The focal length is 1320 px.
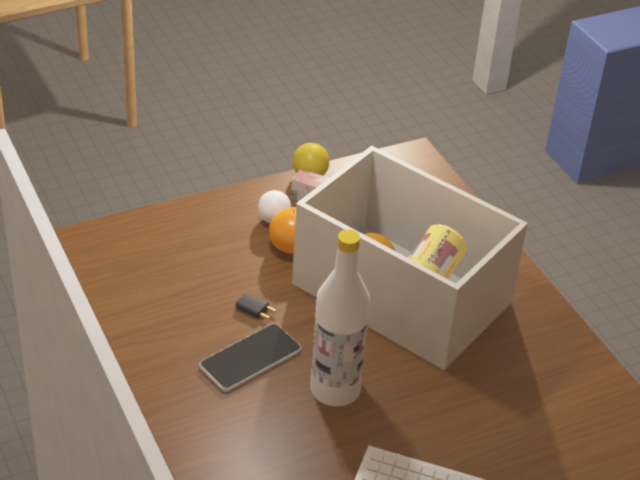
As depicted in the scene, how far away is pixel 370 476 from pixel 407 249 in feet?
1.67

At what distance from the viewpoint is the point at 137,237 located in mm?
2226

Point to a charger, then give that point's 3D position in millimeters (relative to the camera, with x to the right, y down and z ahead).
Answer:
(253, 306), at (-106, 106, 2094)

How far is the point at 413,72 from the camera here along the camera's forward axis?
4.07 metres

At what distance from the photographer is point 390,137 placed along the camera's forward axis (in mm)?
3808

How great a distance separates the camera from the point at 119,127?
377.4 centimetres

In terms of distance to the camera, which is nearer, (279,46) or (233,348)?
(233,348)

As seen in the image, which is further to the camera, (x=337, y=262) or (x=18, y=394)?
(x=18, y=394)

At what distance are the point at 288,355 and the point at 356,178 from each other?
1.079 ft

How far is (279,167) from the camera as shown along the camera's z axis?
12.049 ft

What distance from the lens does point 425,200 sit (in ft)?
7.04

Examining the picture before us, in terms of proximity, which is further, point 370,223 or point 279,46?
point 279,46

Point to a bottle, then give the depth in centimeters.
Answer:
(340,328), 185.6 centimeters

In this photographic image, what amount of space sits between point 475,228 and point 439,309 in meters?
0.20

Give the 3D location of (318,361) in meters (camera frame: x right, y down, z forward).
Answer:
(-0.002, 0.177, 1.920)

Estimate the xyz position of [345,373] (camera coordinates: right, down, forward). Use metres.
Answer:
(0.037, 0.194, 1.917)

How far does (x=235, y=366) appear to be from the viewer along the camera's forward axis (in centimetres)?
200.1

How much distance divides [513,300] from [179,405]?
1.918 ft

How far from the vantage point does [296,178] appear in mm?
2302
